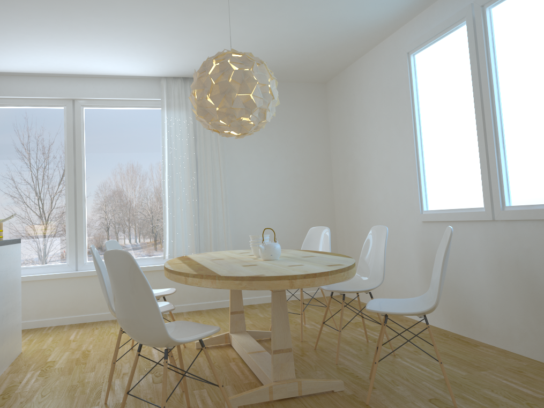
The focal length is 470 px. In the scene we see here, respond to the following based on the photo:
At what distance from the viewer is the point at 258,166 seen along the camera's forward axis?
5.79 metres

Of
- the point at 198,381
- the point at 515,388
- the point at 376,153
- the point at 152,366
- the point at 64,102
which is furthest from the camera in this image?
the point at 64,102

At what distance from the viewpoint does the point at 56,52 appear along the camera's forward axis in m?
4.47

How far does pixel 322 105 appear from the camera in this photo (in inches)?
239

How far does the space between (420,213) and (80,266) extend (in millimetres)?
3618

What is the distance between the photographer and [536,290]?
3066 mm

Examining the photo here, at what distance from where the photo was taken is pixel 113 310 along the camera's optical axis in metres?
2.81

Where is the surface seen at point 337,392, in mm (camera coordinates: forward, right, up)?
(2759, 371, -1063)

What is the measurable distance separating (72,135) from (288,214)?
2660 mm

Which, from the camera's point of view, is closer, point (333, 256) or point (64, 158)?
point (333, 256)

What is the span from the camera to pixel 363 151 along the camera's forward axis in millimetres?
5216

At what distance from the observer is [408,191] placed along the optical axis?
4.41 metres

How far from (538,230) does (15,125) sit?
507cm

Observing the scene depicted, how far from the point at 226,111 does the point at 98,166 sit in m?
2.78

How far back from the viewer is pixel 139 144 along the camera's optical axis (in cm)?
549

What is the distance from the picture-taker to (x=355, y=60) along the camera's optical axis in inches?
206

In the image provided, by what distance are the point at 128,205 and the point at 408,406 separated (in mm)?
3888

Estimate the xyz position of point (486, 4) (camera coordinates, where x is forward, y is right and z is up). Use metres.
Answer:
(3.25, 1.51, 1.40)

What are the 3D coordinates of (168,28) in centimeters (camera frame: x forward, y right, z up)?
(406, -91, 153)

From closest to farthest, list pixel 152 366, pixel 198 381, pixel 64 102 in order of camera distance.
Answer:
1. pixel 198 381
2. pixel 152 366
3. pixel 64 102

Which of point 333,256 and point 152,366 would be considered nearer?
point 333,256

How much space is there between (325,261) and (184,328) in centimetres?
90

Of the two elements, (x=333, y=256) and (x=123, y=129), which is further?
(x=123, y=129)
